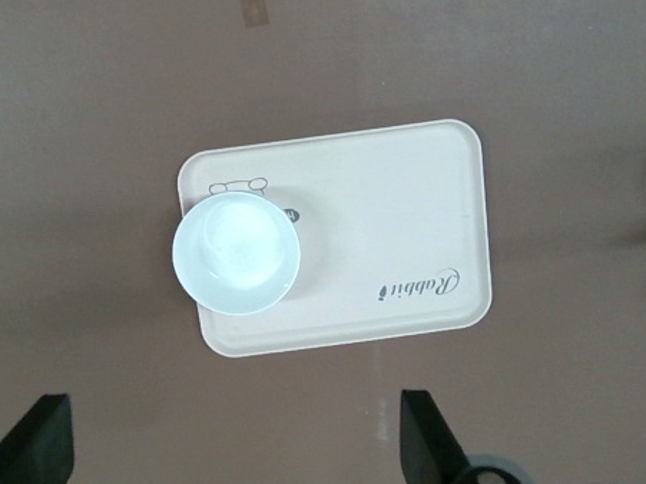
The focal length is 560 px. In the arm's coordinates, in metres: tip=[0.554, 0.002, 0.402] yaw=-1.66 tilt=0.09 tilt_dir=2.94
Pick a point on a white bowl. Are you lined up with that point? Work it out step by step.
White bowl: at (235, 242)
Where the gripper would land: (267, 183)
Error right in the image ≈ -0.033 m
Error up in the image ≈ -0.057 m
Image right, in the arm's axes = (cos(yaw), sin(yaw)) = (cos(-1.66), sin(-1.66)) = (-0.089, -0.996)
Image up, in the arm's axes = (-sin(yaw), cos(yaw)) = (0.996, -0.089)
Move = error right × image right + error up × image up = -0.033 × (-0.089, -0.996) + (-0.057) × (0.996, -0.089) = (-0.054, 0.038) m
Goal = tip + move = (0.554, 0.002) + (-0.054, 0.038) = (0.500, 0.040) m
Length of the move = √((-0.054)² + 0.038²) = 0.066 m
Lined up (within 0.02 m)? 0.066 ≥ 0.02, so no
